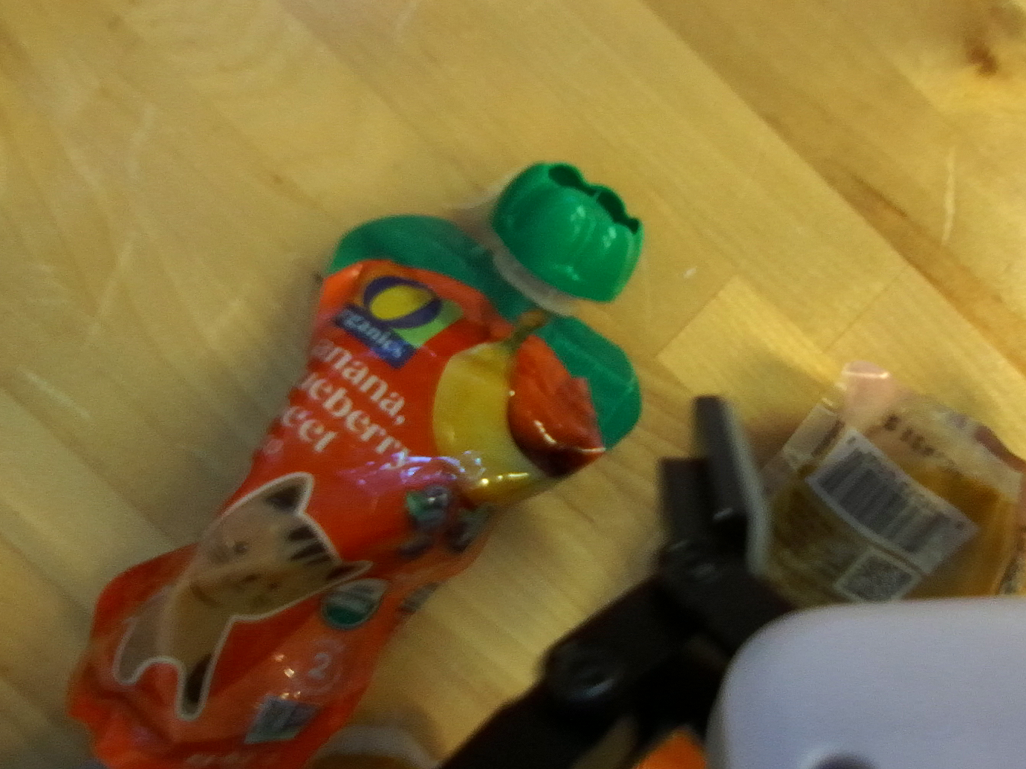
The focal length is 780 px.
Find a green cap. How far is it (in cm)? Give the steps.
Position in the image: (568, 232)
Endpoints: (504, 190), (632, 269)
Size in the image = sqrt((632 - 504)**2 + (269 - 190)**2) = 150 px
Physical size ~ 2.9 cm
Distance = focal length * physical size / size in the image = 780 * 2.9 / 150 = 15.1 cm
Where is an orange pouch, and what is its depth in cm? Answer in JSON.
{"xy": [464, 394], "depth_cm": 16.0}
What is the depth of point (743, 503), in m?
0.116
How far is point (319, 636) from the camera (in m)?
0.160
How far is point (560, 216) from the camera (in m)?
0.148
